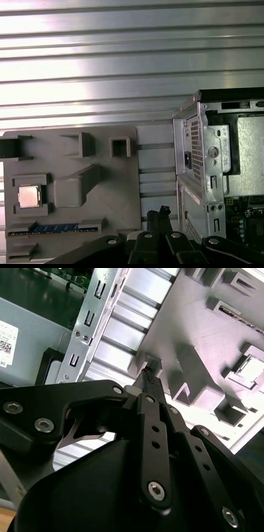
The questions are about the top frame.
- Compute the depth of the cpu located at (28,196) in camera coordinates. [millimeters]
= 348
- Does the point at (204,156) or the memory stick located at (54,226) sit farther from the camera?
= memory stick located at (54,226)
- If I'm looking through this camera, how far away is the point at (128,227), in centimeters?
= 35.4
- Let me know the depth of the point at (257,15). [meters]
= 0.366
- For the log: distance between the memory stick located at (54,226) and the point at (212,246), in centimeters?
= 31.0
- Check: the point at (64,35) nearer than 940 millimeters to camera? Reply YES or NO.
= YES
